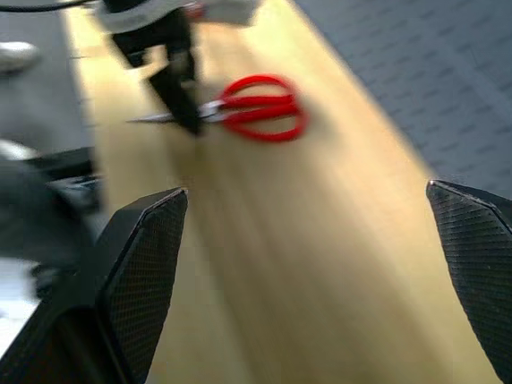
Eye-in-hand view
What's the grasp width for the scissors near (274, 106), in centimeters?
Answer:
around 9.3 cm
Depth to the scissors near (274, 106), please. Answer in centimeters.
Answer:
around 36.8 cm
